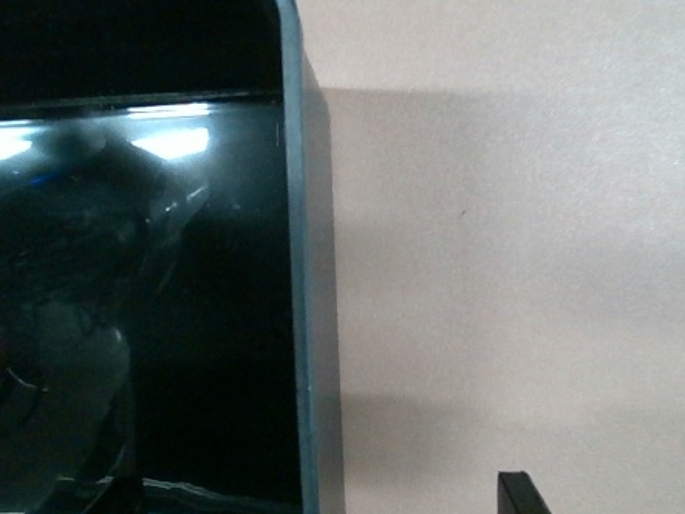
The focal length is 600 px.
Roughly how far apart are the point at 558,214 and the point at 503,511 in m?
0.12

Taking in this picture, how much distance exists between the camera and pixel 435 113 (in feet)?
0.73

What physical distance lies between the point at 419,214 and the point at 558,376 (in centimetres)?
8.3

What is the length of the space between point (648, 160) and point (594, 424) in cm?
10.3

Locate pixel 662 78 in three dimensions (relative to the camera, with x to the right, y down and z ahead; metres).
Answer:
(0.115, -0.065, 0.212)

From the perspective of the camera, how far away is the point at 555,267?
22.4 cm

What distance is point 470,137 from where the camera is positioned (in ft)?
0.73

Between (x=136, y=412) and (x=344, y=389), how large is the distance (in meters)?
0.09

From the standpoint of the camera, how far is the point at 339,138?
229 mm

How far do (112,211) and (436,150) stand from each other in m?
0.13

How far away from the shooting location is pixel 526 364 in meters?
0.23

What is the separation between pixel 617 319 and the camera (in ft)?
0.73

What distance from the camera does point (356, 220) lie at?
0.761 ft

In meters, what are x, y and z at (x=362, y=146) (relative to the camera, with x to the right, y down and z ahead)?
(0.008, -0.042, 0.229)

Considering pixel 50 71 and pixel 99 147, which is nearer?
pixel 50 71

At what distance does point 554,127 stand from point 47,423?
240mm

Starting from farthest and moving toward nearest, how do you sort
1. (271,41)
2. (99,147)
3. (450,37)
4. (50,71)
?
1. (99,147)
2. (450,37)
3. (50,71)
4. (271,41)

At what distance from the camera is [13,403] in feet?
0.85

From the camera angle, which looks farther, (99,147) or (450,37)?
(99,147)

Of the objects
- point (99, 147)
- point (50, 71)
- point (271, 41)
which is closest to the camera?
point (271, 41)

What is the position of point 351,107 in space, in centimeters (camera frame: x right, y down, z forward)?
(0.4, -5.7, 22.8)

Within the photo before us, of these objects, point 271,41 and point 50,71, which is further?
point 50,71

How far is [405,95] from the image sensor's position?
0.23 m
